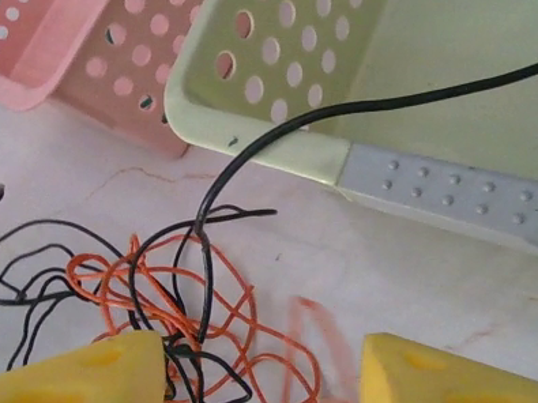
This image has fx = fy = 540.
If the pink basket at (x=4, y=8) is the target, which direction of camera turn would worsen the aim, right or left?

right

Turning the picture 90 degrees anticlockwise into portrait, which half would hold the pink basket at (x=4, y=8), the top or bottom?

bottom

